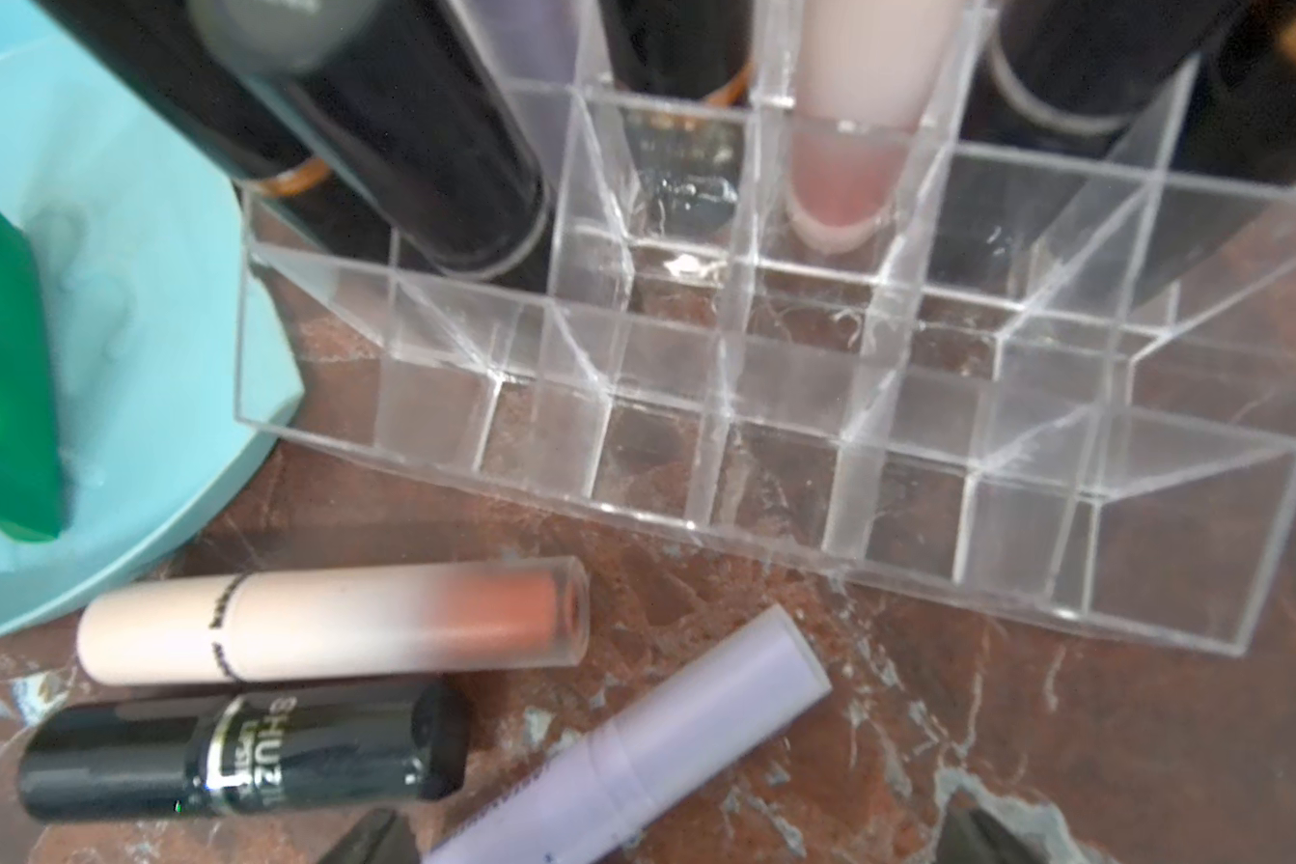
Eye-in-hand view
Okay, and how long is the black lipstick at 239,758, in centimeters? Return JSON. Answer: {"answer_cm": 7.8}
How far is the lilac lipstick at 620,775 to the marble table at 1272,835, in centimeters? Return JSON. Answer: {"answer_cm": 11.1}
i need the depth for the black lipstick at 239,758
Give it in centimeters. Return JSON. Answer: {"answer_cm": 11.1}
Tell me the distance from the viewpoint to the lilac lipstick at 620,775. Give it in centimeters. Return JSON. Answer: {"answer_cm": 10.8}
